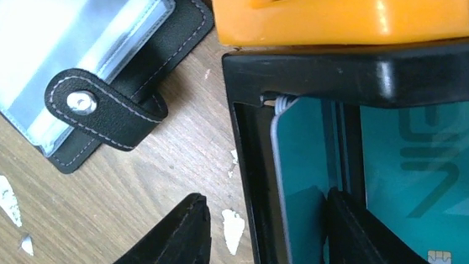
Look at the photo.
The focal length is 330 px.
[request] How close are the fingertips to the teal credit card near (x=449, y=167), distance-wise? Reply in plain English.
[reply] The gap from the gripper tips to the teal credit card near (x=449, y=167) is around 70 millimeters.
